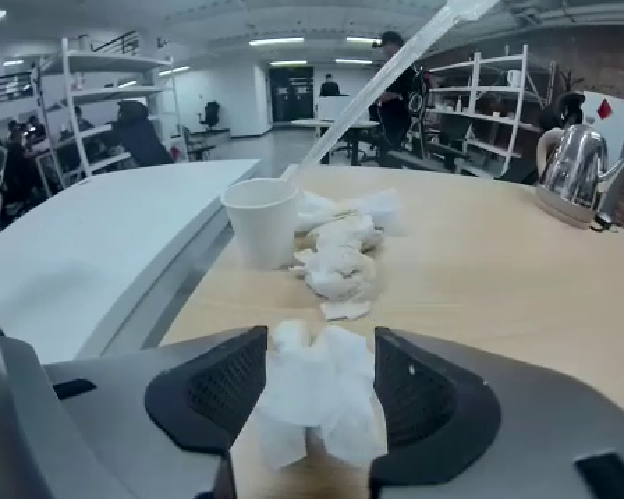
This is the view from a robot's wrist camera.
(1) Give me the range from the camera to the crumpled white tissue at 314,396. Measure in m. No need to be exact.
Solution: 0.11 metres
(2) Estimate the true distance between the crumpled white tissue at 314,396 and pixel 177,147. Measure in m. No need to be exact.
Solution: 4.42 metres
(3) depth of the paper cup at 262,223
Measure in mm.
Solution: 172 millimetres
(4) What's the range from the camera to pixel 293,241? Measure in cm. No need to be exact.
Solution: 21 centimetres
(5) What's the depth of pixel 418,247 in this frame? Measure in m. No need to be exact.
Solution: 0.23 metres
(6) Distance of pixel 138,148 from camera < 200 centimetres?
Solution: yes
